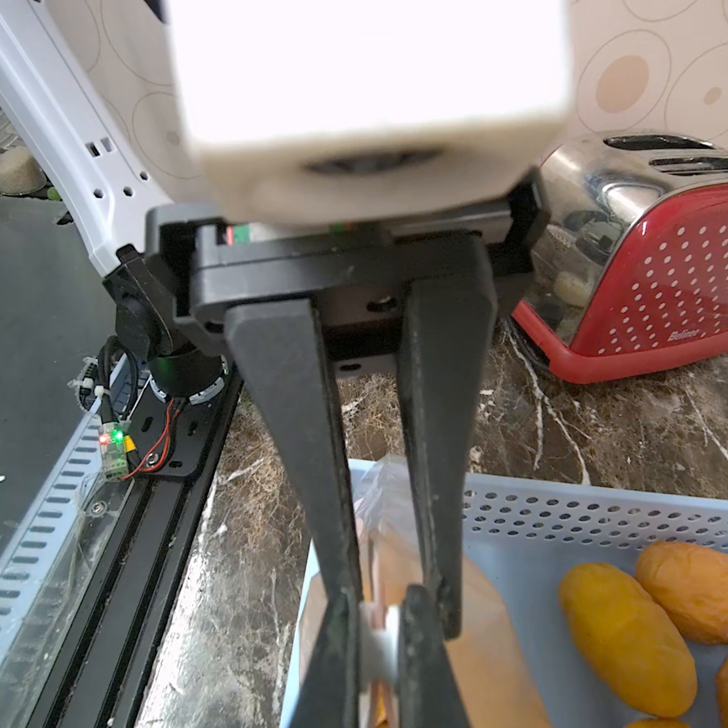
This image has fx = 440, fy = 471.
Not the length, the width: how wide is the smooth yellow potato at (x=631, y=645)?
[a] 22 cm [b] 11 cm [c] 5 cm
c
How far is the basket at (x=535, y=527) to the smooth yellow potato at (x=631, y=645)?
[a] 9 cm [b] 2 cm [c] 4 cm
a
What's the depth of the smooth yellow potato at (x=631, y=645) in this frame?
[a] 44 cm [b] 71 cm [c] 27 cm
c
